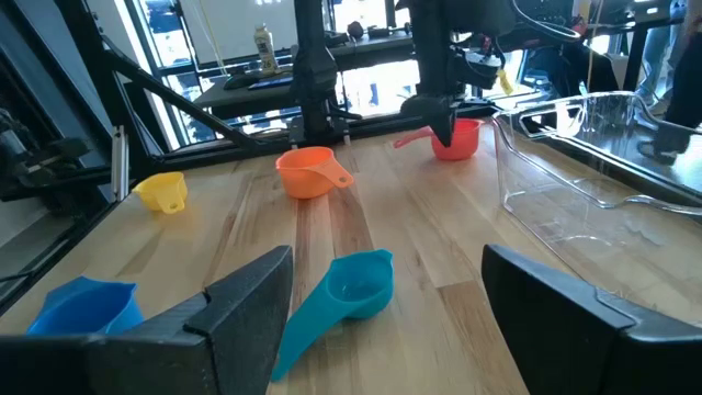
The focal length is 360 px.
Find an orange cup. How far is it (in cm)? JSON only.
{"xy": [313, 173], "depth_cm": 49.3}
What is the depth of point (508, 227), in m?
0.391
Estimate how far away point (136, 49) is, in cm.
292.2
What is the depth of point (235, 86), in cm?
110.7
